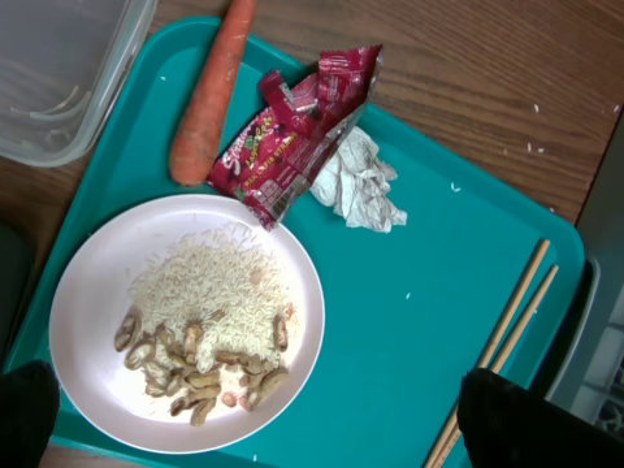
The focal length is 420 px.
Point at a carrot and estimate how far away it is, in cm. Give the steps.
Location: (196, 141)
Edge pixels: (195, 86), (231, 95)
Apparent size = sqrt((231 - 195)^2 + (95 - 86)^2) = 37 px
Physical size ≈ 2.2 cm
Depth = focal length * physical size / apparent size = 420 * 2.2 / 37 = 25.0 cm
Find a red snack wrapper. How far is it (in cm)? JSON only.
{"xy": [265, 169], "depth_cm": 28.5}
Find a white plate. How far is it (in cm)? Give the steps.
Location: (92, 299)
Edge pixels: (71, 261), (300, 389)
Apparent size = sqrt((300 - 71)^2 + (389 - 261)^2) = 262 px
Physical size ≈ 18.7 cm
Depth = focal length * physical size / apparent size = 420 * 18.7 / 262 = 30.0 cm
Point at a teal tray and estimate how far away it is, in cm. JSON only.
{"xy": [364, 417], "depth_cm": 35.9}
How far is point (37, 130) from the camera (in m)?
0.26
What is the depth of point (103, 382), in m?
0.29
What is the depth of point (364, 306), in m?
0.34
